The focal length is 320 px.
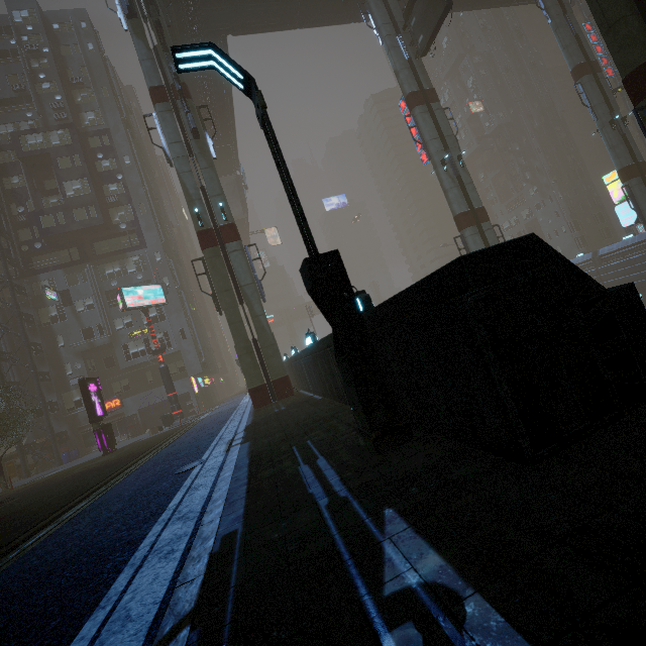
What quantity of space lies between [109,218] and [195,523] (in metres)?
40.5

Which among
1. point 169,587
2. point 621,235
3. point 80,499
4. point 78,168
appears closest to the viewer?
point 169,587

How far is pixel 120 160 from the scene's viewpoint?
36.7m

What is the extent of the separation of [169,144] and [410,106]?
15864 millimetres

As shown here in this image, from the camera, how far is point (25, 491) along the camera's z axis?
17172mm

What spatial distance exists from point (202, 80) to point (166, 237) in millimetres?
19445

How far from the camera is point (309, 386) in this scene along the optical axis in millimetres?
14758

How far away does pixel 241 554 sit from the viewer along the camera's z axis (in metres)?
3.17

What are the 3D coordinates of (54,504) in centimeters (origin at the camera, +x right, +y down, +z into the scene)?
(-813, 548, 977)

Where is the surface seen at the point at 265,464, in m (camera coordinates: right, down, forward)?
(-1.05, 2.62, 5.97)

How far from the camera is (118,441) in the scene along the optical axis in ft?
107

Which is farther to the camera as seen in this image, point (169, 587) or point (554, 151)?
point (554, 151)

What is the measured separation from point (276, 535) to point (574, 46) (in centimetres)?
3876

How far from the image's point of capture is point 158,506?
580cm

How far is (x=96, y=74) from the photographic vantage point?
37781 millimetres

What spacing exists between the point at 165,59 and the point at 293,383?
21.0 meters

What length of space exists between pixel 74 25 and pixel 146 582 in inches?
2299

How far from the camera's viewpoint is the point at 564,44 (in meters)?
25.9

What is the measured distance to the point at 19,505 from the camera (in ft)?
40.6

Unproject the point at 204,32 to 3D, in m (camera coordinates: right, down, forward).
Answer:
(-9.43, -23.06, 25.67)

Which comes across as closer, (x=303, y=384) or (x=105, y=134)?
(x=303, y=384)

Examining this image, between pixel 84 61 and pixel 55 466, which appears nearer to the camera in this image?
pixel 55 466

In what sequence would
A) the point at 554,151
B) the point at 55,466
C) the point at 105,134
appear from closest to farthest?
1. the point at 55,466
2. the point at 105,134
3. the point at 554,151
